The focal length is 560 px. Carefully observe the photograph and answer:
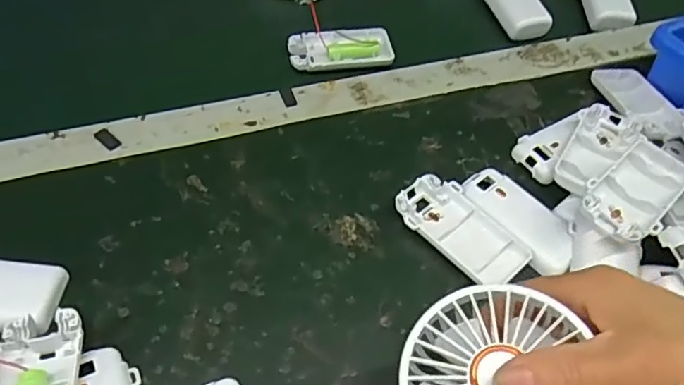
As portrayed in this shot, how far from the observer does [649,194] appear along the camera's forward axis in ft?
1.266

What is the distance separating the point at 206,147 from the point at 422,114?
0.179 meters

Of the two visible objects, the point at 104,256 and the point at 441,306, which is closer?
the point at 441,306

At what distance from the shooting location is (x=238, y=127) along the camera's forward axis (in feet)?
1.479

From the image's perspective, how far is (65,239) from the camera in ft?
1.233

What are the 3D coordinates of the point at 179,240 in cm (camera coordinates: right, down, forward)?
(-11.1, 3.2, 38.3)

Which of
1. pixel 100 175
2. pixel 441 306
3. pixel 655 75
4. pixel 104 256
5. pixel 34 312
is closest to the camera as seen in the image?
pixel 441 306

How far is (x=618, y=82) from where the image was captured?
1.658 feet

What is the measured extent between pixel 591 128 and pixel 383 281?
221mm

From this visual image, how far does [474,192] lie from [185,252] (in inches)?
8.19

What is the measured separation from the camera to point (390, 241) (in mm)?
392

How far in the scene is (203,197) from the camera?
0.407 meters

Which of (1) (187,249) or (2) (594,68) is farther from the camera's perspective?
(2) (594,68)

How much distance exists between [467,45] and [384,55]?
25.8 cm

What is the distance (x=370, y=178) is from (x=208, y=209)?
0.122 meters

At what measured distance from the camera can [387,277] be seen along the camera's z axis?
14.71 inches

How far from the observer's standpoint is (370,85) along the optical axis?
48.7 cm

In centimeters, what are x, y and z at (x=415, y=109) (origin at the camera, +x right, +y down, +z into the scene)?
(6.2, -7.0, 47.4)

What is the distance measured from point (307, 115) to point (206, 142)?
85 millimetres

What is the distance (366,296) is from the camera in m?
0.363

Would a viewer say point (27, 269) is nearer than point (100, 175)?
Yes

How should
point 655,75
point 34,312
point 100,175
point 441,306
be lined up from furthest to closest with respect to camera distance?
point 655,75
point 100,175
point 34,312
point 441,306

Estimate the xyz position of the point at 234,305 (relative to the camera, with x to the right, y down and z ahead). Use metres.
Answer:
(-0.068, 0.072, 0.355)
